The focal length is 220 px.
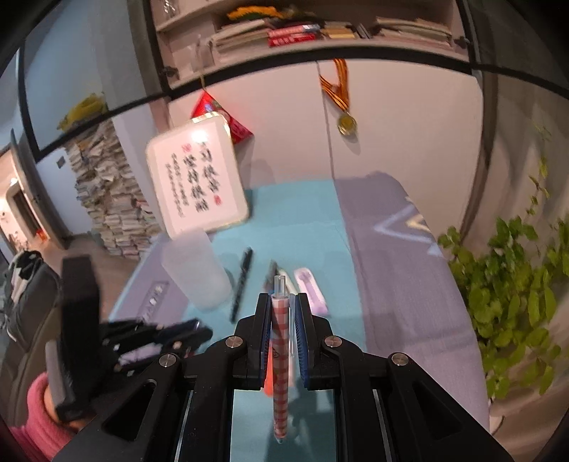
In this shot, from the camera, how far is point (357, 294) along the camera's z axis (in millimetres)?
273

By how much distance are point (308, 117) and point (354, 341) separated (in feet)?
1.934

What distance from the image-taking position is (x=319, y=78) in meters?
0.477

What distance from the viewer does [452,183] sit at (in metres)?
0.580

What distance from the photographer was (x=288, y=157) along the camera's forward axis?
0.666 meters

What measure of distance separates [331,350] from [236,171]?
1.342 ft

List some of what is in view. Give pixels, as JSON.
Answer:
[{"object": "bookshelf", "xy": [320, 28]}]

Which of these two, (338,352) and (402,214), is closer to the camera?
(338,352)

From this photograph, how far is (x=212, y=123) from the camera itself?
0.390m

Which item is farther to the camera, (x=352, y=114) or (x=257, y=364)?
(x=352, y=114)

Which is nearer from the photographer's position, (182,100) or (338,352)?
(338,352)

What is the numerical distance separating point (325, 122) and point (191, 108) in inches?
17.18

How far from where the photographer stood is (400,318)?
0.754 feet

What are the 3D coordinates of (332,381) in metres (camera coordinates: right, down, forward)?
(0.018, 0.049, 0.066)

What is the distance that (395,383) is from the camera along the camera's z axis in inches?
2.10

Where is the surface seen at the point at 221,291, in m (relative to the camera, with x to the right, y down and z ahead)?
(-0.085, 0.068, 0.292)

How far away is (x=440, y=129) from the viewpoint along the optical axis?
478 mm

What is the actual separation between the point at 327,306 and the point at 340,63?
601mm
